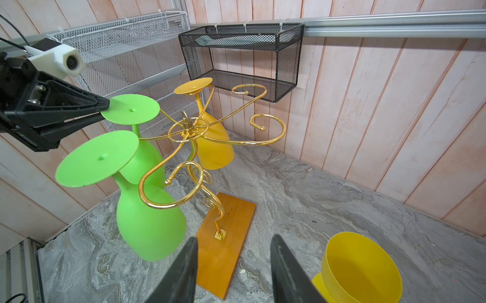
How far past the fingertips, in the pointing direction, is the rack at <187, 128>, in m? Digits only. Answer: 0.155
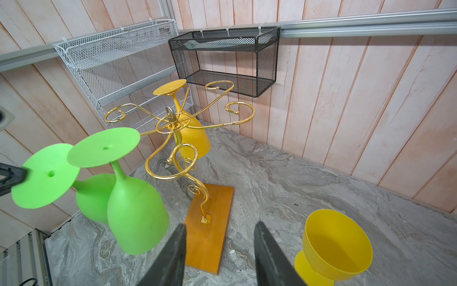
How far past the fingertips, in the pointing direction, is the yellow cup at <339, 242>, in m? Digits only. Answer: 0.116
